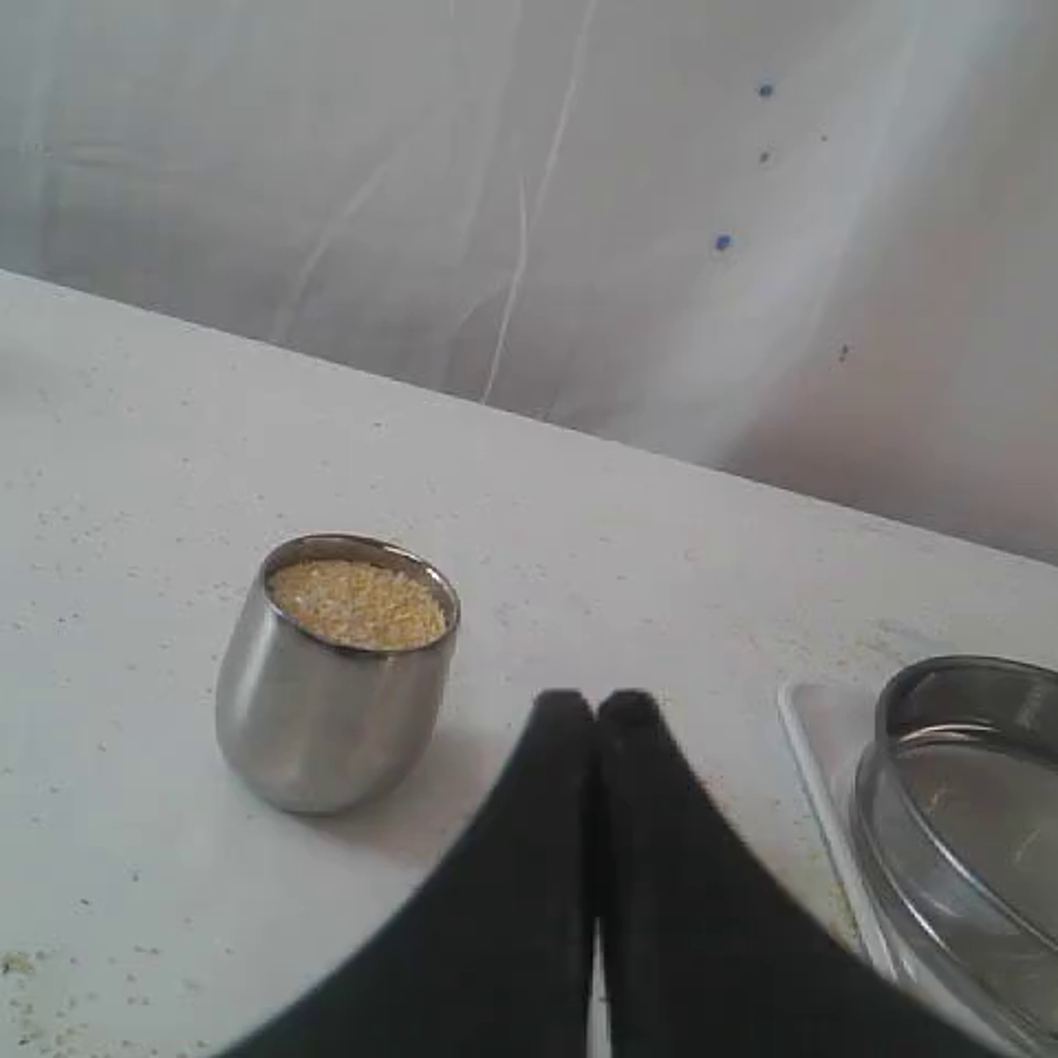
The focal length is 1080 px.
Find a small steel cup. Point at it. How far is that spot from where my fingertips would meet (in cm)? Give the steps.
Where the fingertips would meet: at (593, 769), depth ≈ 12.0 cm
Small steel cup: at (325, 726), depth ≈ 32.9 cm
Forward = object depth − fingertip depth = 32.9 − 12.0 = 20.9 cm
Right of the fingertips ≈ -7.8 cm
Down from the fingertips ≈ 4.2 cm
Distance = √(forward² + right² + down²) = √(20.9² + (-7.8)² + 4.2²) = 22.7 cm
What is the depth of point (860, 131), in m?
0.744
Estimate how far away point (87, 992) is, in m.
0.293
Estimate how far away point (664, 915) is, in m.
0.075
